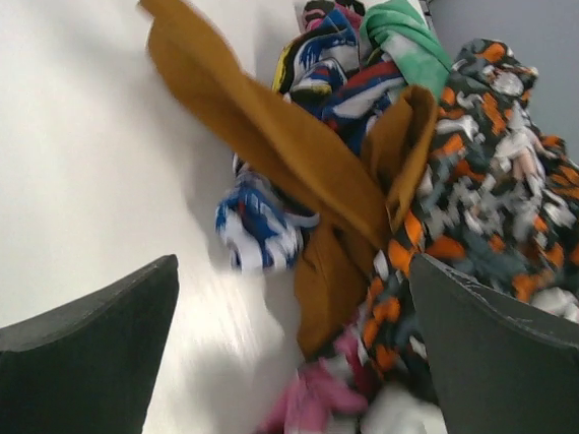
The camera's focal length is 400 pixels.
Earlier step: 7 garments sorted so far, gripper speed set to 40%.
Tell me the distance between the camera and the point at column 107, row 132. Round it.
The camera is 35 centimeters from the point at column 107, row 132.
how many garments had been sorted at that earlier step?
7 garments
I need the depth offset of the point at column 71, row 155 relative to the point at column 145, row 306, please. Round it.
The gap is 21 centimeters.
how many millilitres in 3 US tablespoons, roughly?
About 44 mL, since one US tablespoon is roughly 14.8 mL.
What distance is the point at column 386, row 276 from the camera at? Round it.
About 33 centimeters from the camera.
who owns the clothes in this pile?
Can't tell who owns them from the photo.
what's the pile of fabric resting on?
It's lying on a plain white surface.
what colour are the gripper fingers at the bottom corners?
They're black.
Tell me whether the point at column 454, row 428 is closer to the camera than the cloth near column 274, row 142. True or false?
True
